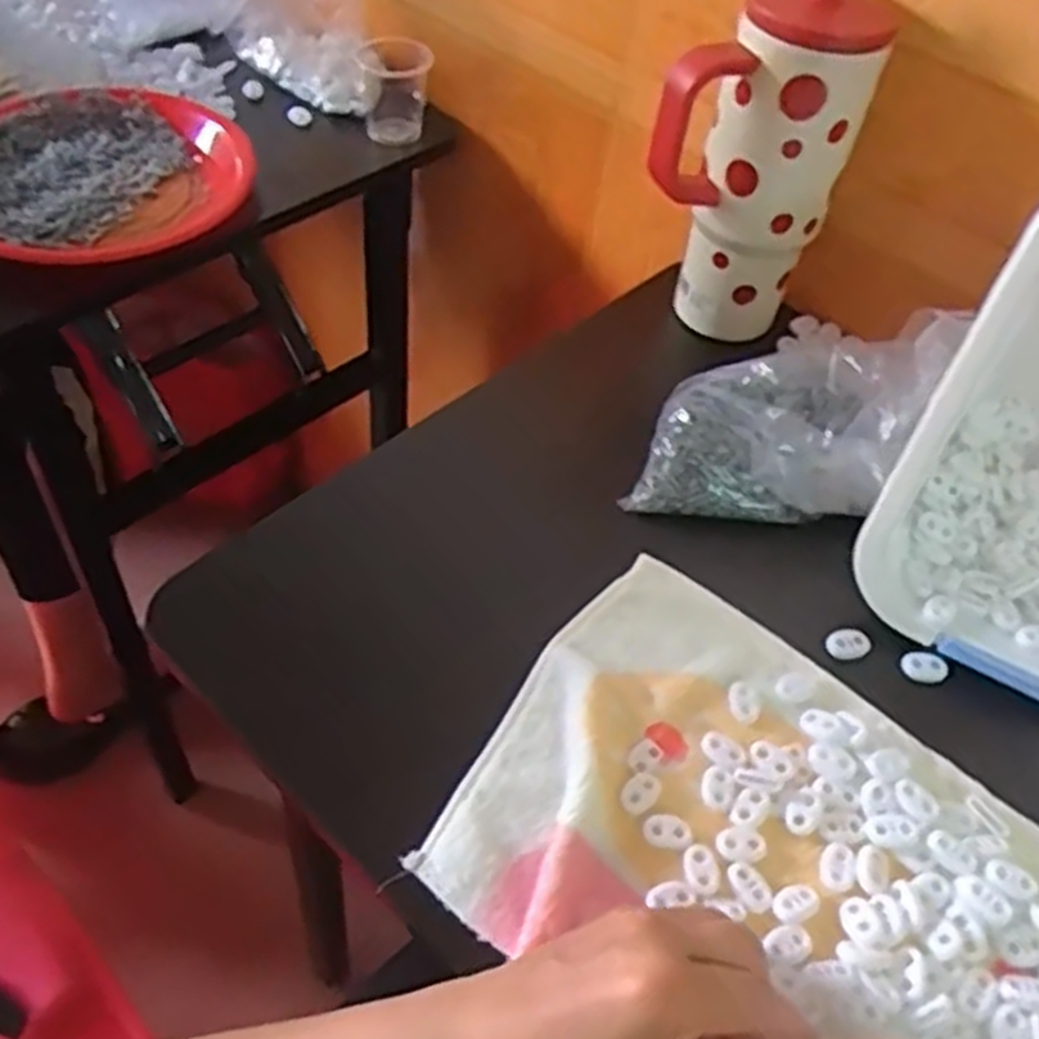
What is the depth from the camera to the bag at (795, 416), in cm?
55.0
